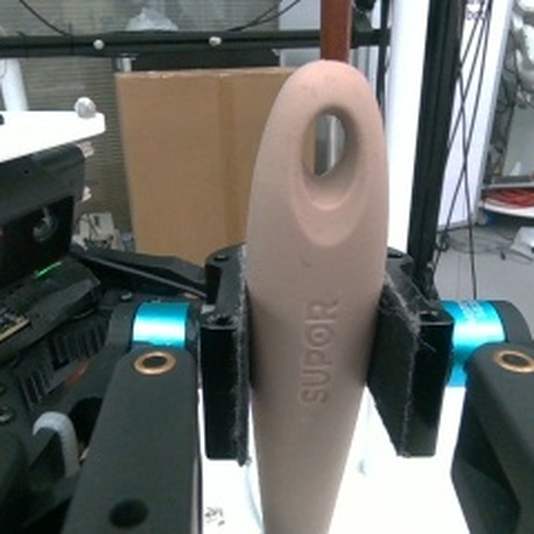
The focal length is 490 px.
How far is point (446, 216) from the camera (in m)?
2.379
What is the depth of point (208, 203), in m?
1.839
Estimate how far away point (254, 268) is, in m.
0.088
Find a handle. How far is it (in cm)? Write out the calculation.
Position in the image: (317, 290)
Opposite edges: (250, 294), (377, 300)
Span in pixels = sqrt((377 - 250)^2 + (300 - 294)^2) = 127 px
True span: about 2.3 cm
Distance from the camera = focal length * true span / span in pixels = 490 * 2.3 / 127 = 8.9 cm
